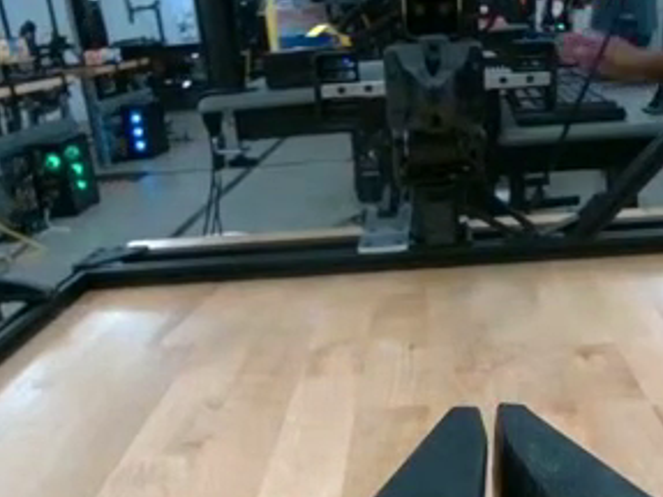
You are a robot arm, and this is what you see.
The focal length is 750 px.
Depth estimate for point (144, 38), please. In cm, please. roughly 528.1 centimeters
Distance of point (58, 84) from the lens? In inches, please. roughly 193.4 inches
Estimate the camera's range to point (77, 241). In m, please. roughly 4.200 meters
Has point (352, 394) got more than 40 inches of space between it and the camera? no
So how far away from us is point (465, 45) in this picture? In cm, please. roughly 54.6 centimeters
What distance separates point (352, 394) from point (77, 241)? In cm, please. roughly 393.2 centimeters
